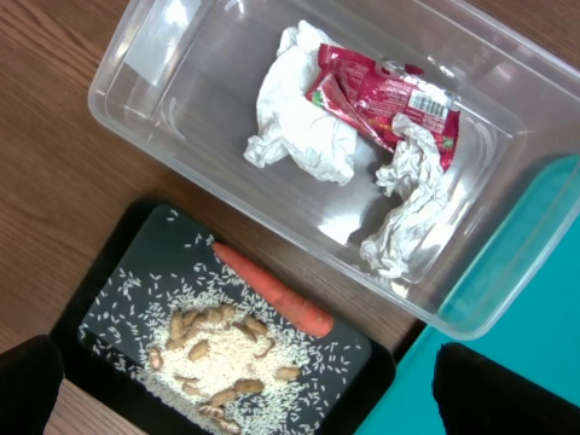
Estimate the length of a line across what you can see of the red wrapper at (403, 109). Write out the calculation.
True size ≈ 12.2 cm
Edge pixels: (315, 80), (458, 127)
Apparent size = sqrt((458 - 315)^2 + (127 - 80)^2) = 151 px
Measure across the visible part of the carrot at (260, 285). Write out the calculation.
True size ≈ 11.9 cm
Edge pixels: (217, 256), (328, 331)
Apparent size = sqrt((328 - 217)^2 + (331 - 256)^2) = 134 px
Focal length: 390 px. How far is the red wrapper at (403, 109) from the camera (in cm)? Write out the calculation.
Distance from the camera = focal length * true size / apparent size = 390 * 12.2 / 151 = 31.5 cm
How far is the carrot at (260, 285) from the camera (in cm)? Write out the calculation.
Distance from the camera = focal length * true size / apparent size = 390 * 11.9 / 134 = 34.6 cm
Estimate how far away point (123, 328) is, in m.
0.38
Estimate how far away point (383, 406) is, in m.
0.37
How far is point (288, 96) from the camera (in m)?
0.32
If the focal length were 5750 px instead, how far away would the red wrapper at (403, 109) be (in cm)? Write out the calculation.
Distance from the camera = focal length * true size / apparent size = 5750 * 12.2 / 151 = 464.6 cm
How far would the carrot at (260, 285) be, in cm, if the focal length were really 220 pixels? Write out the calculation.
Distance from the camera = focal length * true size / apparent size = 220 * 11.9 / 134 = 19.5 cm
